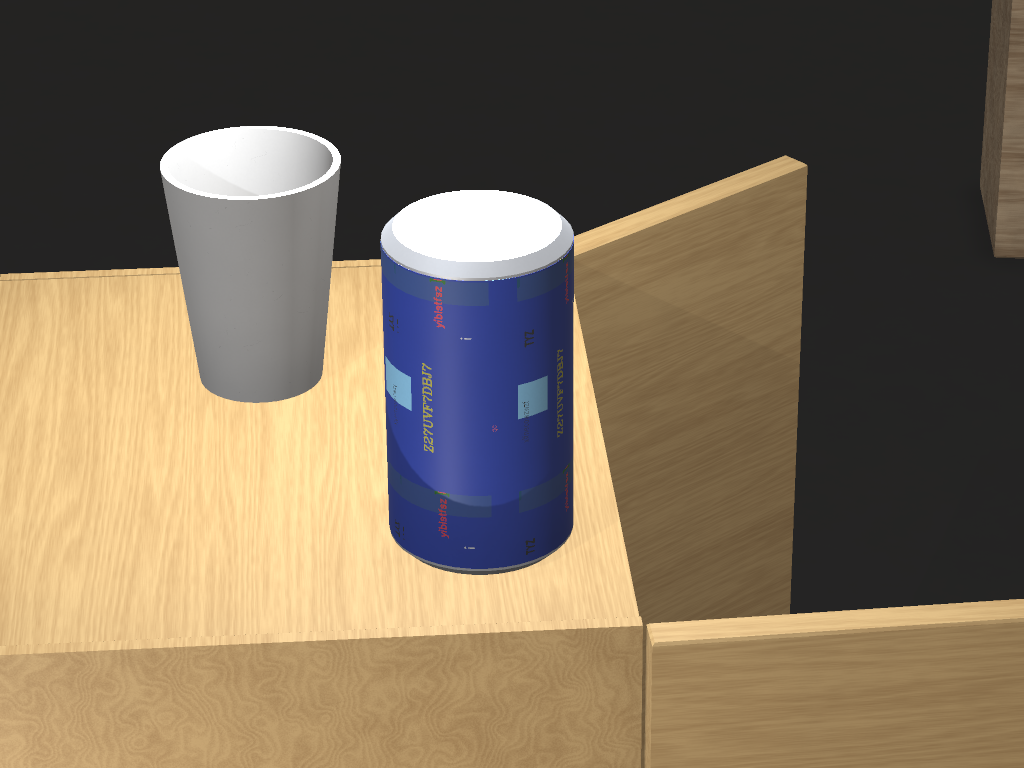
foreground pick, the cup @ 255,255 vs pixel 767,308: The cup @ 255,255.
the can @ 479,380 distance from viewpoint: 106.3 cm.
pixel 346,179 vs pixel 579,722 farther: Pixel 346,179.
